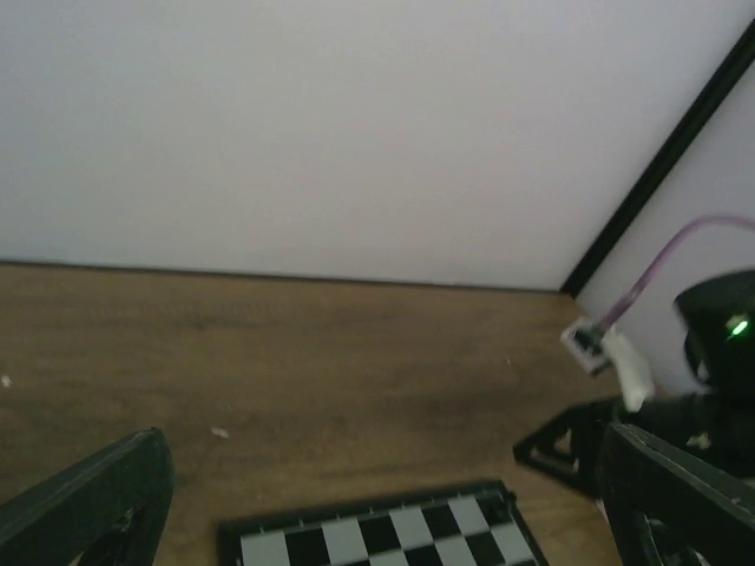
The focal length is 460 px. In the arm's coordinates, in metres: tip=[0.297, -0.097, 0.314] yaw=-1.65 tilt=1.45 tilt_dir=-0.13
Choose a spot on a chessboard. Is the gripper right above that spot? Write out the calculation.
Chessboard: pixel (470, 524)
Going straight down, the gripper lands: below the image
Error right in the image ≈ 0.189 m
Error up in the image ≈ 0.177 m
Image right, in the arm's axes = (cos(yaw), sin(yaw)) = (cos(-1.65), sin(-1.65)) = (-0.079, -0.997)
Image up, in the arm's axes = (-sin(yaw), cos(yaw)) = (0.997, -0.079)
Move = error right * image right + error up * image up = 0.189 * (-0.079, -0.997) + 0.177 * (0.997, -0.079) = (0.162, -0.202) m
Goal = tip + move = (0.297, -0.097) + (0.162, -0.202) = (0.459, -0.299) m
Distance to move = sqrt(0.162^2 + (-0.202)^2) = 0.259 m
Lined up (within 0.02 m)? 0.259 >= 0.02, so no
